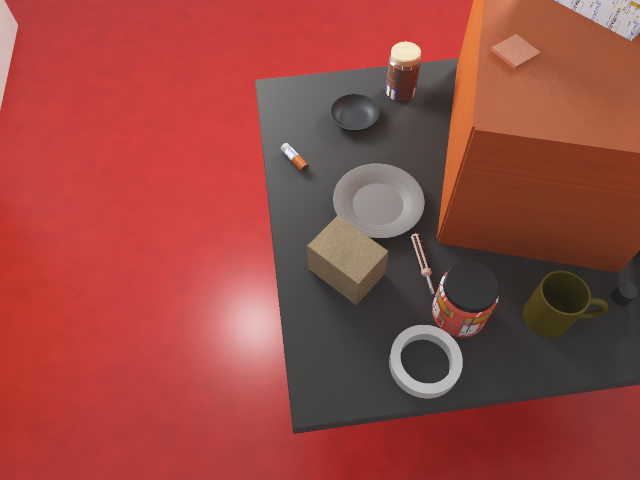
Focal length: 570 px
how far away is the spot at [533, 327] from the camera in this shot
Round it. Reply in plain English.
The depth of the spot at [533, 327] is 87 cm.
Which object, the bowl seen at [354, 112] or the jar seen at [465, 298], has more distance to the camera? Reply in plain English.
Measured from the camera, the farther of the bowl seen at [354, 112] and the jar seen at [465, 298] is the bowl.
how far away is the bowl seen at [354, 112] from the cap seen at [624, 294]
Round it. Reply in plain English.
As the crow flies, the cap seen at [624, 294] to the bowl seen at [354, 112] is 57 cm.
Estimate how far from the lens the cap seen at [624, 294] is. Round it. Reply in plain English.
The cap seen at [624, 294] sits 88 cm from the camera.
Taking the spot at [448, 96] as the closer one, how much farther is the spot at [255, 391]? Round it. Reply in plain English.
In this image, the spot at [255, 391] is behind the spot at [448, 96] by roughly 32 cm.
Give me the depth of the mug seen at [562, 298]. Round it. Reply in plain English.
Measured from the camera, the mug seen at [562, 298] is 89 cm away.
